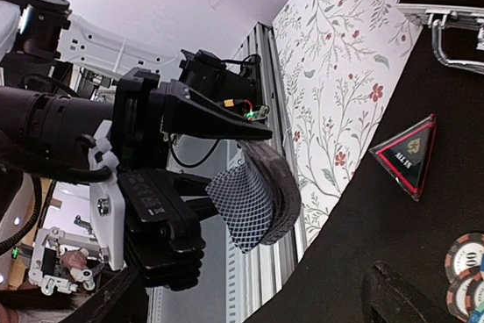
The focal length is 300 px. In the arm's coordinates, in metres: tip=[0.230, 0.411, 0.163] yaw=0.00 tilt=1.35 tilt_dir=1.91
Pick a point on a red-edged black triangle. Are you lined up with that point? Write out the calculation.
Red-edged black triangle: at (403, 155)
Spot straight below the gripper: (440, 286)
Offset right in the image ≈ 0.004 m
Offset up in the image ≈ 0.109 m
Image right, in the arm's axes = (cos(yaw), sin(yaw)) = (cos(0.00), sin(0.00)) = (1.000, 0.000)
Image up, in the arm's axes = (-sin(yaw), cos(yaw)) = (0.000, 1.000)
Move = offset right × image right + offset up × image up = 0.004 × (1.000, 0.000) + 0.109 × (0.000, 1.000) = (0.004, 0.109) m
Target = tip + move = (0.230, 0.411) + (0.004, 0.109) = (0.234, 0.520) m
Distance to move = √(0.004² + 0.109²) = 0.109 m
Lined up (within 0.02 m)? 0.109 ≥ 0.02, so no
